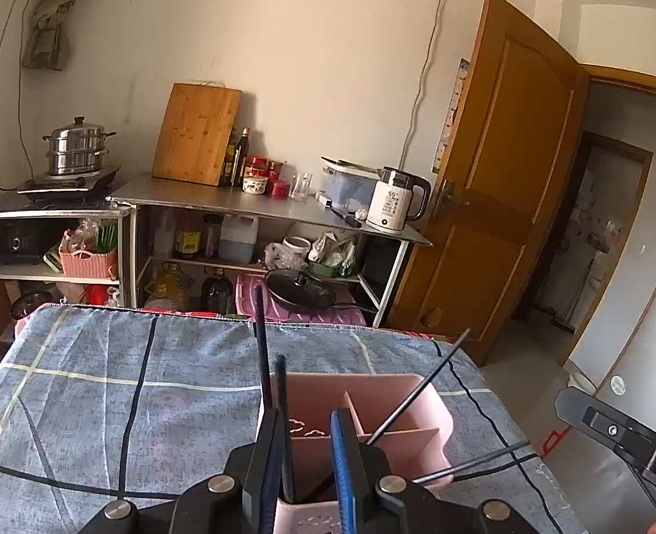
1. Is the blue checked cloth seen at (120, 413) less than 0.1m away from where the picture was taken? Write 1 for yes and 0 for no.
0
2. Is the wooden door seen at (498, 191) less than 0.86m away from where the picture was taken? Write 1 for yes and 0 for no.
0
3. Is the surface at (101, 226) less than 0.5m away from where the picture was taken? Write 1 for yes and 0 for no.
0
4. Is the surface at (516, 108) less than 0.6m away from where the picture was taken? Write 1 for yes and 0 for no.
0
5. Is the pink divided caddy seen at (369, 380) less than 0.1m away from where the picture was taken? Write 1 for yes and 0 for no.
0
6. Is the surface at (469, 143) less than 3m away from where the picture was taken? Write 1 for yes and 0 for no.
1
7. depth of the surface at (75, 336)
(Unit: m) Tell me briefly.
0.381m or so.
